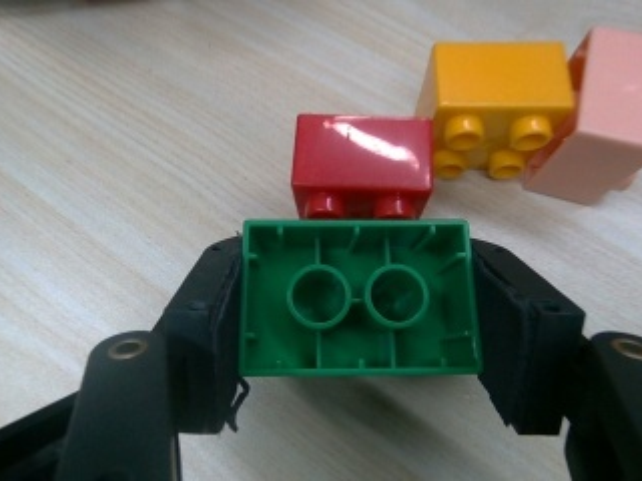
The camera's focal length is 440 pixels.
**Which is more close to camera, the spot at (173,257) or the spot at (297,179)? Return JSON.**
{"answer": "spot at (297,179)"}

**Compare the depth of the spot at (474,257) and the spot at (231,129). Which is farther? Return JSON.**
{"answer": "spot at (231,129)"}

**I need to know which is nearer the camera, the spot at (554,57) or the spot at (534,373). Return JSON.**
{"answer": "spot at (534,373)"}

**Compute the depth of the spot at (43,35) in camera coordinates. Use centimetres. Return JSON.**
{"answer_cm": 15.6}

